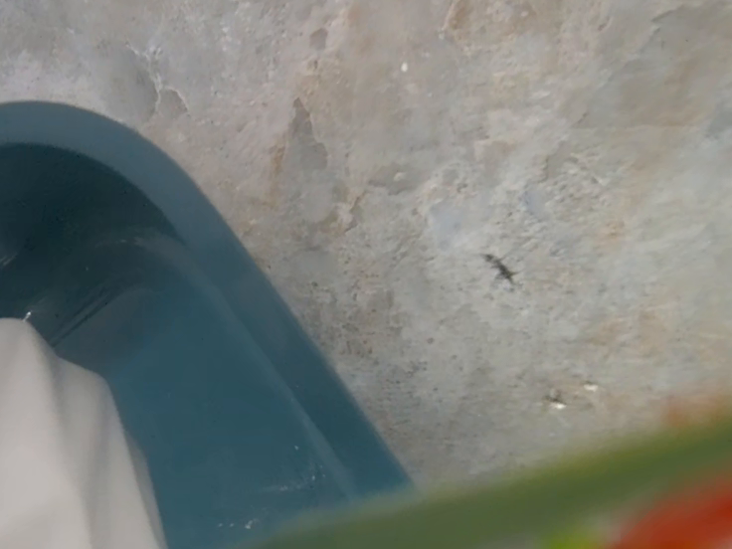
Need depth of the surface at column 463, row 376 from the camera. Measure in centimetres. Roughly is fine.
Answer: About 17 centimetres.
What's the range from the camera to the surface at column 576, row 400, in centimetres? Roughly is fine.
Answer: That's 17 centimetres.
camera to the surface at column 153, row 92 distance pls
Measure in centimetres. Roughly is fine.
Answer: 18 centimetres, roughly.
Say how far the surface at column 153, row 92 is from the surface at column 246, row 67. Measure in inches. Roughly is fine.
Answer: roughly 1 inch
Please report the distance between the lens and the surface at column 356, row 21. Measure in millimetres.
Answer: Somewhere near 170 millimetres.
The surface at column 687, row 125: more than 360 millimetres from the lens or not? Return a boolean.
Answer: False
